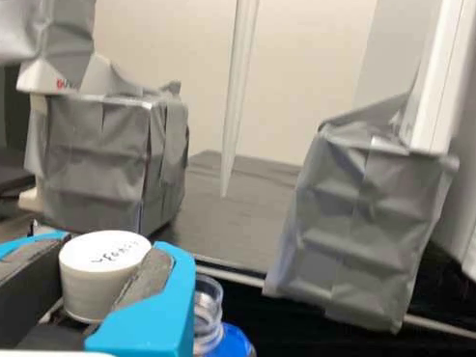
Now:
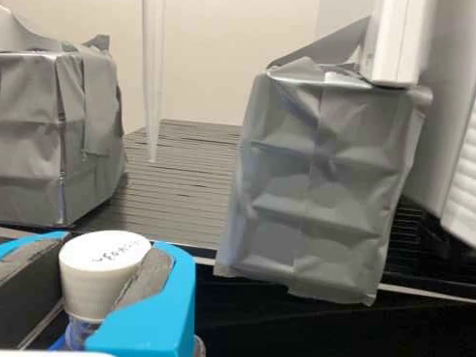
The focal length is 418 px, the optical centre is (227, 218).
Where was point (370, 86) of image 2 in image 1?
[408, 153]
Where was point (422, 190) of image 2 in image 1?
[447, 238]
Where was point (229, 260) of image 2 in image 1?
[277, 283]
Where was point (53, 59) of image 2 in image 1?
[149, 108]
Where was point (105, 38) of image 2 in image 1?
[178, 85]
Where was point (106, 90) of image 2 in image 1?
[180, 130]
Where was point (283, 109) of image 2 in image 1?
[335, 163]
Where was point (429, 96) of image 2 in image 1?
[456, 164]
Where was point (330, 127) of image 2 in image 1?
[373, 181]
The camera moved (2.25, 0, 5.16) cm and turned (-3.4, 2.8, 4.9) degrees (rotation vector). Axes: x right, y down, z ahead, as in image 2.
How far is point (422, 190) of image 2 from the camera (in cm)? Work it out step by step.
In image 1: (447, 238)
Lens distortion: small
Without the rotation = (447, 238) rotated by (3.4, -2.8, -4.9) degrees = (421, 195)
Disparity in y = 195 - 190 = 5 px, too small to triangulate
Depth by eye ~ 25.5 cm
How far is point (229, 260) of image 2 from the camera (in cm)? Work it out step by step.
In image 1: (277, 283)
Lens distortion: small
Without the rotation = (277, 283) rotated by (3.4, -2.8, -4.9) degrees = (260, 254)
Disparity in x = 260 - 229 = 31 px
Pixels from centre = 260 - 227 = 33 px
Depth = (focal length * move right - pixels from centre * move ahead) / disparity = (418 * 2.25 - 33 * 5.16) / 31 = (940.5 - 170.28) / 31 = 770.22 / 31 = 24.8 cm
